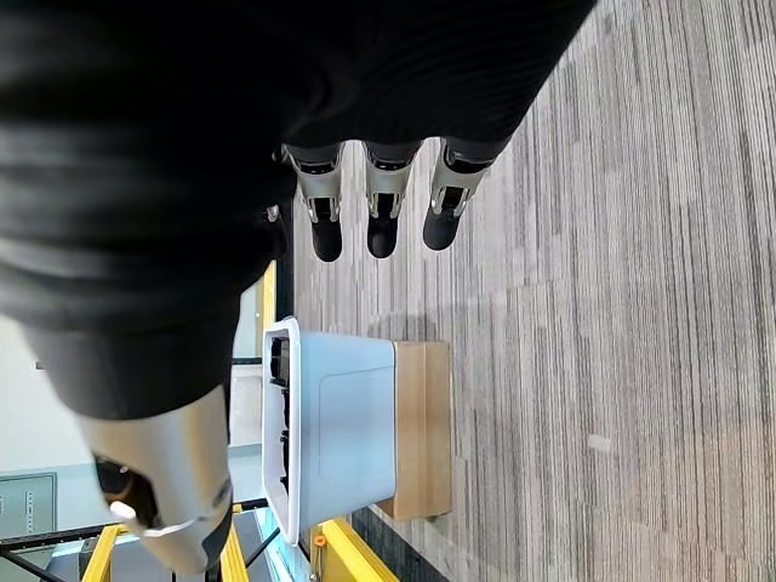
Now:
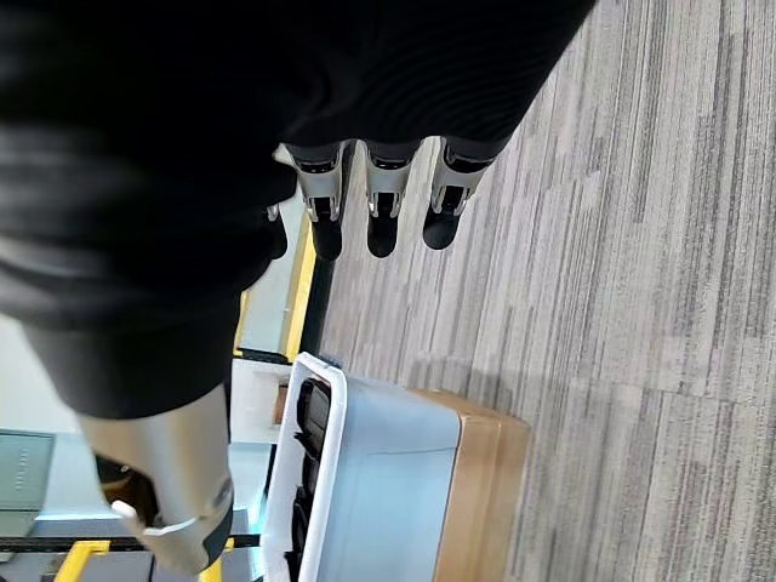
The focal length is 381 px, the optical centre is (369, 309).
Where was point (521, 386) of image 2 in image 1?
[440, 316]
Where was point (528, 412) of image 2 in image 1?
[446, 334]
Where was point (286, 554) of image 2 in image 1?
[282, 479]
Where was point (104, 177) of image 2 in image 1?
on the gripper
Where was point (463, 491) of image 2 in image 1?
[405, 398]
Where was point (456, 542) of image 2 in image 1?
[407, 437]
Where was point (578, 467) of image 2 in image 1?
[480, 359]
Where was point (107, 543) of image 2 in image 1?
hidden
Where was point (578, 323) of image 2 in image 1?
[466, 258]
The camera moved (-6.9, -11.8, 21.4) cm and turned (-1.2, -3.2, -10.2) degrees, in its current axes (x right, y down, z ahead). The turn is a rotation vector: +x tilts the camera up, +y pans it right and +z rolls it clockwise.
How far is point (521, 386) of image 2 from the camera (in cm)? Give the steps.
In image 1: (440, 316)
Lens distortion: small
Corrected for the turn = (440, 316) rotated by (1.2, 3.2, 10.2) degrees = (460, 323)
Parallax in y = 323 - 386 = -63 px
Pixels from centre = 323 - 309 = 14 px
Depth = (focal length × move down - pixels from centre × move ahead) / parallax = (381 × (-11.8) - 14 × 21.4) / (-63) = (-4495.8 - 299.6) / (-63) = -4795.4 / (-63) = 76.1 cm
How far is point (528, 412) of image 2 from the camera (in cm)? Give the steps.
In image 1: (446, 334)
Lens distortion: small
Corrected for the turn = (446, 334) rotated by (1.2, 3.2, 10.2) degrees = (463, 342)
Parallax in y = 342 - 412 = -70 px
Pixels from centre = 342 - 309 = 33 px
Depth = (focal length × move down - pixels from centre × move ahead) / parallax = (381 × (-11.8) - 33 × 21.4) / (-70) = (-4495.8 - 706.2) / (-70) = -5202 / (-70) = 74.3 cm
